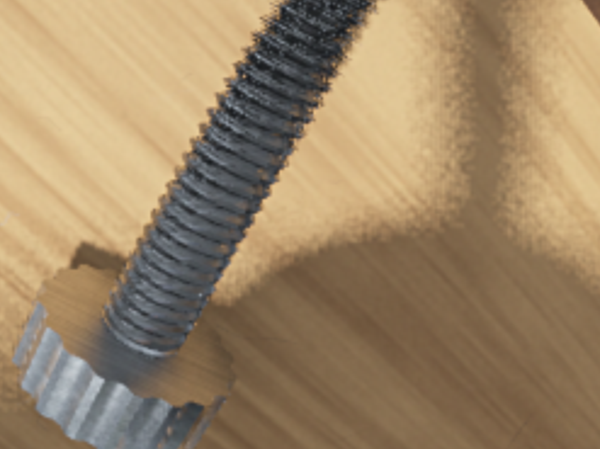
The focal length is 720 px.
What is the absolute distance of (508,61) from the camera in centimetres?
13.0

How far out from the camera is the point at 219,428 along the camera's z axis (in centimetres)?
15.4

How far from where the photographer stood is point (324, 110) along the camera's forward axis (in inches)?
5.17

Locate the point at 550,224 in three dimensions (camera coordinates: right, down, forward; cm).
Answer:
(5.1, 0.0, 14.2)

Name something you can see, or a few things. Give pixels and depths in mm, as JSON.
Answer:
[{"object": "bolt", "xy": [137, 336], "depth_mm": 116}]

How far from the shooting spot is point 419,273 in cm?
14.4

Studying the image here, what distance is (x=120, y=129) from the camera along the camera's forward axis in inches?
5.12

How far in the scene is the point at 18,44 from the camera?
4.84 inches

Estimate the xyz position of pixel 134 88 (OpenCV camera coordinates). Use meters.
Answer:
(-0.030, -0.025, 0.128)

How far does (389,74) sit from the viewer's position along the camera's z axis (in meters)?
0.13

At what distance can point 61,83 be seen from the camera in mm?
126
